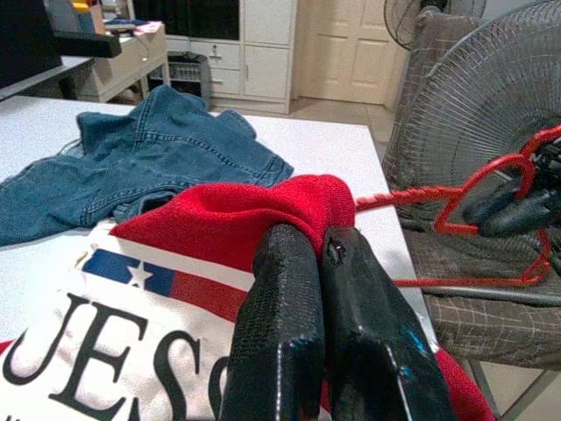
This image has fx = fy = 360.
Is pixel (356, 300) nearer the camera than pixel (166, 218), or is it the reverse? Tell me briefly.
Pixel (356, 300), by the look of it.
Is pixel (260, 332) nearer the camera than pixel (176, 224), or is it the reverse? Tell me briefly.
Pixel (260, 332), by the look of it.
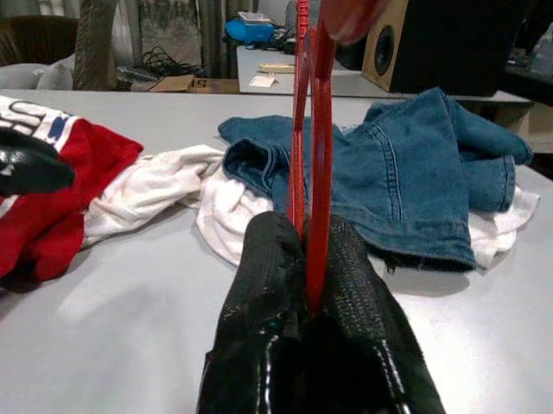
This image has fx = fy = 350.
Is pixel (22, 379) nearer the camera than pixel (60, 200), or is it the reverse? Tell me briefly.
Pixel (22, 379), by the look of it.
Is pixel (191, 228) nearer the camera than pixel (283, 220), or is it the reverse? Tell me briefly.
Pixel (283, 220), by the look of it.
